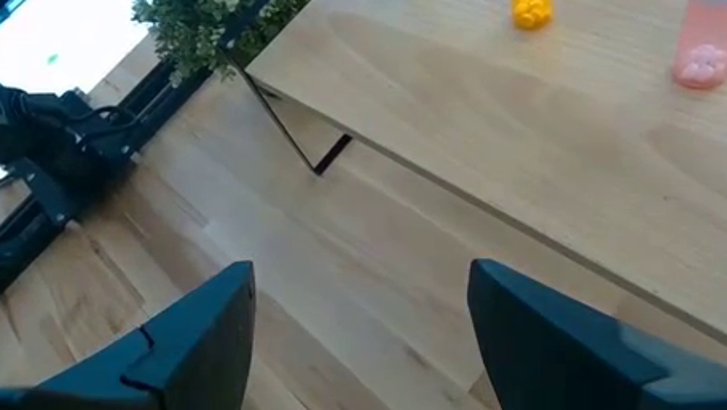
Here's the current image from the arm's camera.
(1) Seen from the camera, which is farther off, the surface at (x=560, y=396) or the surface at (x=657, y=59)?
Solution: The surface at (x=657, y=59).
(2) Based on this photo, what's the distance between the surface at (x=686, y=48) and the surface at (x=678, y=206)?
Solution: 0.08 meters.
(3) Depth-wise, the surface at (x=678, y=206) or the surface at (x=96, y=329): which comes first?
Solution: The surface at (x=678, y=206).
